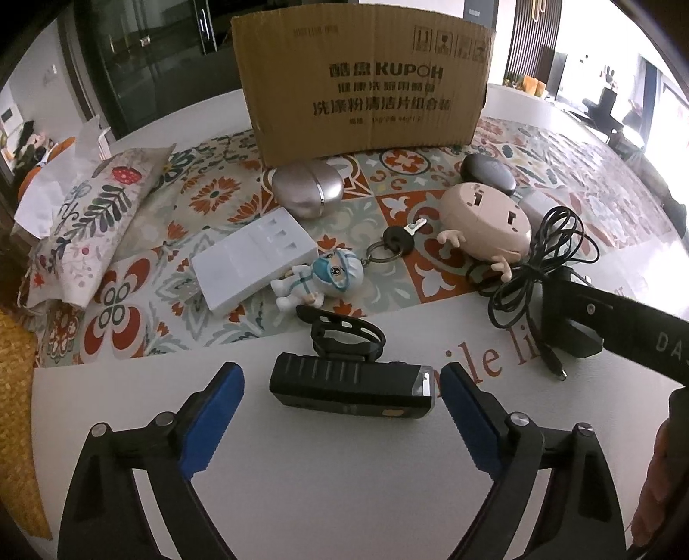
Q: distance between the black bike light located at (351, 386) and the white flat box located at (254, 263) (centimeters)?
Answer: 9.2 centimeters
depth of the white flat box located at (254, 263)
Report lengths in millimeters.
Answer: 152 millimeters
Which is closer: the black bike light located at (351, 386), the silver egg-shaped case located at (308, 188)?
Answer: the black bike light
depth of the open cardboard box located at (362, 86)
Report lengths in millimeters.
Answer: 166 millimeters
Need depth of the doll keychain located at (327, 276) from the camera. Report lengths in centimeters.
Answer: 13.6 centimeters
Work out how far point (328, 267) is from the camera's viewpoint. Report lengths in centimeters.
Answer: 13.7 centimeters
